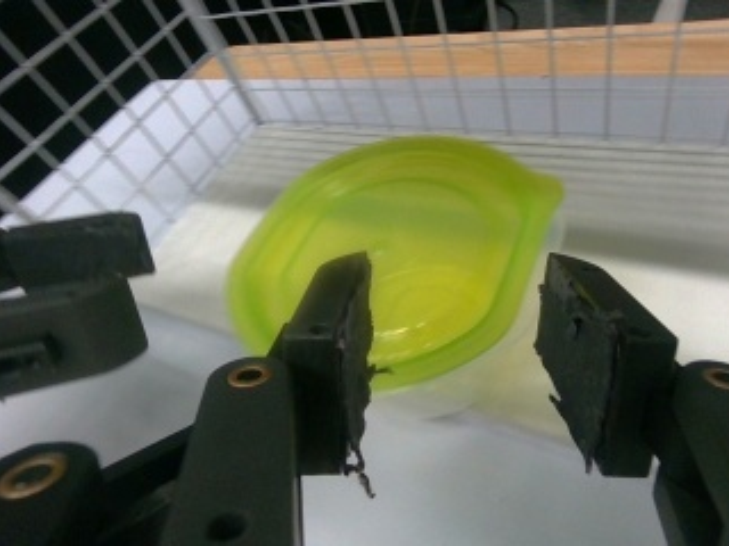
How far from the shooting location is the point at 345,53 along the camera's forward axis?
41.1 cm

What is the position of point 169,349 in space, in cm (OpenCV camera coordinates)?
(-10.3, 4.1, 27.2)

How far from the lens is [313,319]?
0.079 meters

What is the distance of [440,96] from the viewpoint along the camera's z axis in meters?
0.311

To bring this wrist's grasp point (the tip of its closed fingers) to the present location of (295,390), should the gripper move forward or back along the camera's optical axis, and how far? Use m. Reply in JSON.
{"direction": "back", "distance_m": 0.035}

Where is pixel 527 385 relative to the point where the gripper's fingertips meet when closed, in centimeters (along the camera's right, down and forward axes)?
(4.1, 3.3, 6.6)

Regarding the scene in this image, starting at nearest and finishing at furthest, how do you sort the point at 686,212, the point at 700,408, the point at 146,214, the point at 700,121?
the point at 700,408
the point at 686,212
the point at 700,121
the point at 146,214

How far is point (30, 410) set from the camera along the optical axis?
10.97 inches

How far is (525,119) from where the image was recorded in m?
0.273

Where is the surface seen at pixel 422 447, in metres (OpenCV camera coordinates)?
(0.023, 0.068, 0.191)

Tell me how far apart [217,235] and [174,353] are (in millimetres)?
71

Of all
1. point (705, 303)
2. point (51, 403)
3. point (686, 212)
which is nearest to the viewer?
point (705, 303)

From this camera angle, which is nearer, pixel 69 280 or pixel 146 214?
pixel 69 280

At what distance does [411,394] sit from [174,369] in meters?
0.132

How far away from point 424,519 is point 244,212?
198 mm

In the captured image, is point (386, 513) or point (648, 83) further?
point (648, 83)

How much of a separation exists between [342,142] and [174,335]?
15.0 centimetres

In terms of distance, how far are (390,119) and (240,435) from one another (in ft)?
0.911

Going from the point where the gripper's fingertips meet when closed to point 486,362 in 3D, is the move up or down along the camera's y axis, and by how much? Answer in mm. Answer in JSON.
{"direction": "down", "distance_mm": 26}

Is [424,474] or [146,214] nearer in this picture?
[424,474]

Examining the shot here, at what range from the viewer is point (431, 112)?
0.302 metres

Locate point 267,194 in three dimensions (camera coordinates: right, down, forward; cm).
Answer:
(-5.7, -4.7, 30.3)

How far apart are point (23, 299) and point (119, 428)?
0.155 meters

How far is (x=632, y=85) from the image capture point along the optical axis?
26.7 centimetres

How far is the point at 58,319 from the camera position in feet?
0.389

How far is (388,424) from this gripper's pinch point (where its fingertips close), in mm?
105

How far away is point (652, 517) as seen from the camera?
0.490 ft
